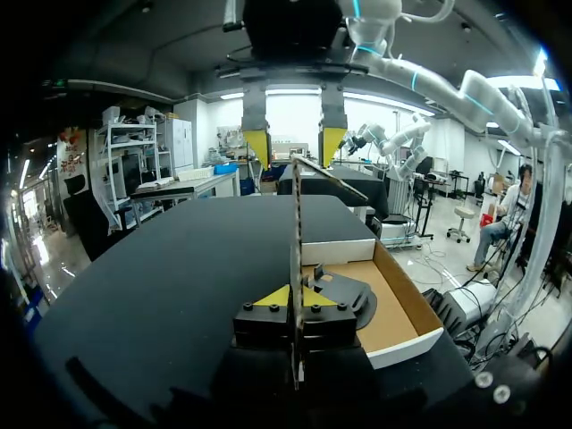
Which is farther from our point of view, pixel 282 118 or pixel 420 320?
pixel 282 118

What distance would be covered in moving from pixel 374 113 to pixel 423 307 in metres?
5.152

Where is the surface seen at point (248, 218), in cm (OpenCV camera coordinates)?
(-13.4, -0.8, 53.2)

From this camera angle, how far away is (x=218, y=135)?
4.299m

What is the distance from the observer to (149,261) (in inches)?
11.98

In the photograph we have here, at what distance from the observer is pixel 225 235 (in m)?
0.428

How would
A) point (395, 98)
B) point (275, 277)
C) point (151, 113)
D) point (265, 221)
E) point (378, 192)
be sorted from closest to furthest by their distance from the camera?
point (275, 277), point (265, 221), point (378, 192), point (151, 113), point (395, 98)

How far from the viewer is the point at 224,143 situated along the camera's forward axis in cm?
438.3

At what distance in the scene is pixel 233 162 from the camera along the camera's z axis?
4.242m

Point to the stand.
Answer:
[347, 297]

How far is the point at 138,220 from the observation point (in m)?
1.285

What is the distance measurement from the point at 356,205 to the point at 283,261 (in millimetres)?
1032

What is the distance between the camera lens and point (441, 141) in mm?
3999

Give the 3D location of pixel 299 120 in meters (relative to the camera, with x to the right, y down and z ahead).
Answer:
(0.131, -2.465, 4.129)

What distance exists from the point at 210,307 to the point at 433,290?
1429mm

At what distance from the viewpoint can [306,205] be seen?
65.3cm

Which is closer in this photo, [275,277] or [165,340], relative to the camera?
[165,340]

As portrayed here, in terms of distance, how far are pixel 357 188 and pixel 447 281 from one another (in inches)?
45.79
